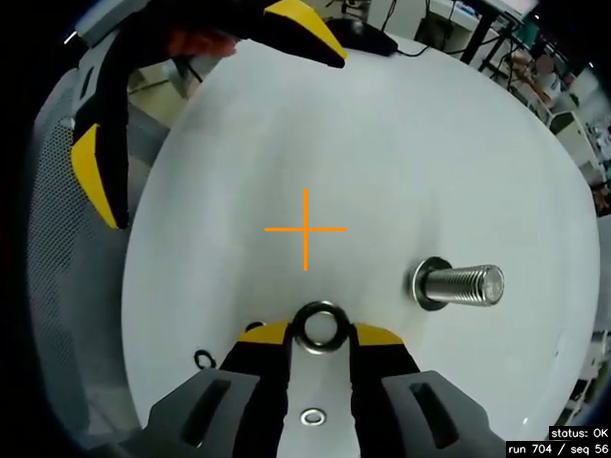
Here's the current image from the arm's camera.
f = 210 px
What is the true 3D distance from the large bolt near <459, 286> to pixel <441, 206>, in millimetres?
approximately 82 mm
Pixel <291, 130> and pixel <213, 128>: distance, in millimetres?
approximately 74 mm
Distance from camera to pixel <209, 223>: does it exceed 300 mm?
no
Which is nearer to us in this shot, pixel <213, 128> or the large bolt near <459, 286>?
the large bolt near <459, 286>
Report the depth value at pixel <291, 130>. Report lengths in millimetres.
approximately 154 mm
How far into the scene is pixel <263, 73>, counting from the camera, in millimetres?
approximately 176 mm
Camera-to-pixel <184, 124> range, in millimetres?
approximately 164 mm
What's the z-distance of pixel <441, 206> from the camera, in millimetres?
approximately 135 mm
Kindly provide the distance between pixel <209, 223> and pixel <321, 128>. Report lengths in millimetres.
approximately 114 mm
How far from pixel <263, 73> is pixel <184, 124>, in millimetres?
approximately 99 mm
